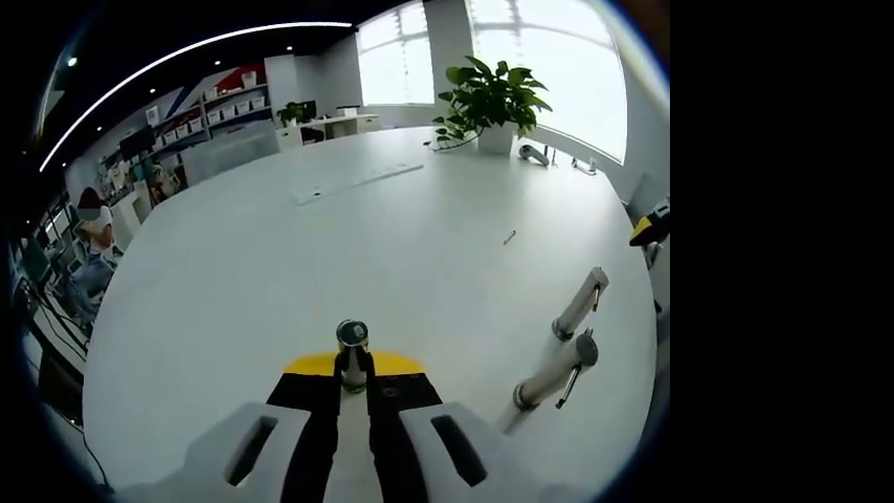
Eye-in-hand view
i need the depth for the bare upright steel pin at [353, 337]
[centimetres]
8.9 cm
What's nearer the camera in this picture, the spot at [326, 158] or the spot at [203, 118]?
the spot at [326, 158]
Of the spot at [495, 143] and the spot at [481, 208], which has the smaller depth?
the spot at [481, 208]
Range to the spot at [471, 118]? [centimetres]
52.4 cm
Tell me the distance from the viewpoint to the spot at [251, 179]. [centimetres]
54.0 cm
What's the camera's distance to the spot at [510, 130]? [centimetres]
48.2 cm
